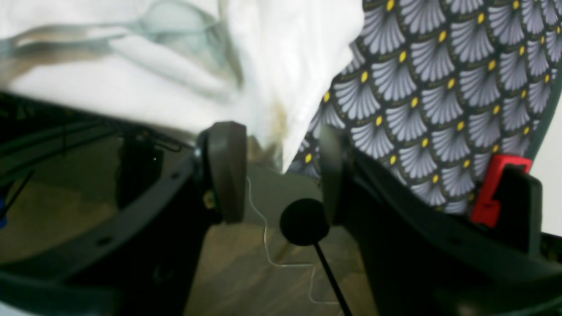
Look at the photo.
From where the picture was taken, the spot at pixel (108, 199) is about 87.8 cm away.
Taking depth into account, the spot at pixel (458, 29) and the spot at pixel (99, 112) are 20.8 cm apart.
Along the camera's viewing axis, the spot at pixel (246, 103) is 12.8 cm out.
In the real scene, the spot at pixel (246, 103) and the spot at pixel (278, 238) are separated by 96.5 cm, point to point.
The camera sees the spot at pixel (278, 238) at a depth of 102.0 cm.
